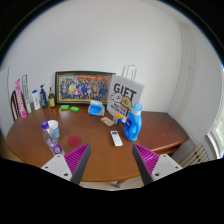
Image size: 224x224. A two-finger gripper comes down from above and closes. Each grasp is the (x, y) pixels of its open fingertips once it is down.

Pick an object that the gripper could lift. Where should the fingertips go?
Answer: [[109, 140], [121, 139]]

